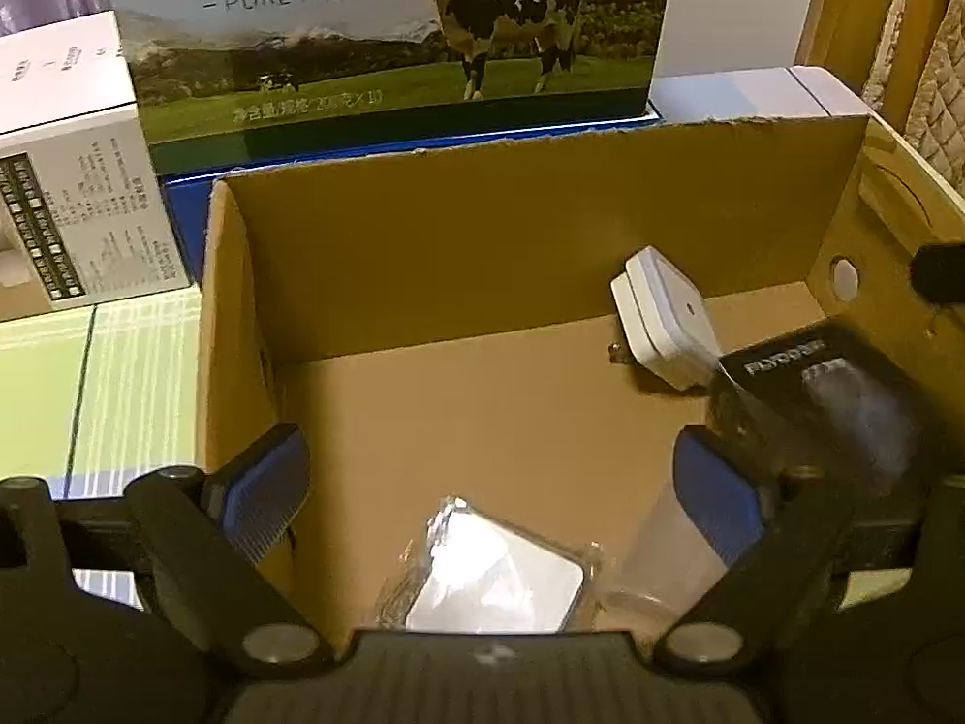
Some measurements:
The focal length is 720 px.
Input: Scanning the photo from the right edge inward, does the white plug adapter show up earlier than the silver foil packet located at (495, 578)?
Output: yes
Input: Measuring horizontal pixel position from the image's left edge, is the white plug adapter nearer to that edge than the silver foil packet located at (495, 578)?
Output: no
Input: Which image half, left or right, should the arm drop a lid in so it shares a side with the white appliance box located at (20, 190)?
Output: left
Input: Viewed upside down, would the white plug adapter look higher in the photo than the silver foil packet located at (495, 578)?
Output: no
